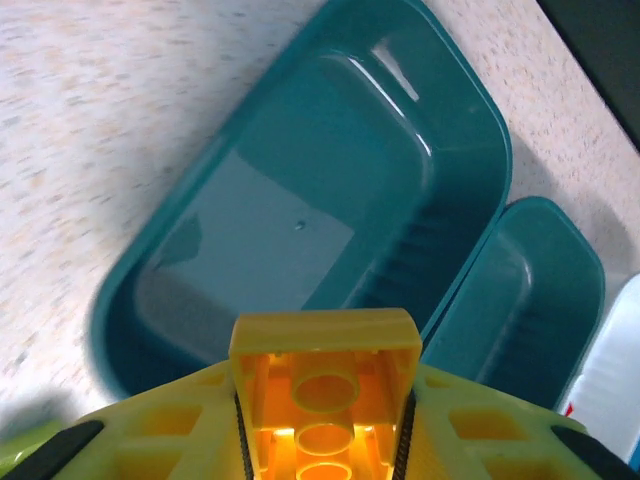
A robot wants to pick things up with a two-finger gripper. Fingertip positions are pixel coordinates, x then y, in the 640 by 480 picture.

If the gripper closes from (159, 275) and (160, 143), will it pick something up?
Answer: Yes

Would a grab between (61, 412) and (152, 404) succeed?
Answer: No

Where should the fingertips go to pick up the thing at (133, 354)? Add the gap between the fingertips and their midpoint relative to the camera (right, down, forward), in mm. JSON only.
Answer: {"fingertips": [[77, 248], [170, 256]], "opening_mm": 40, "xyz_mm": [-90, 6, 181]}

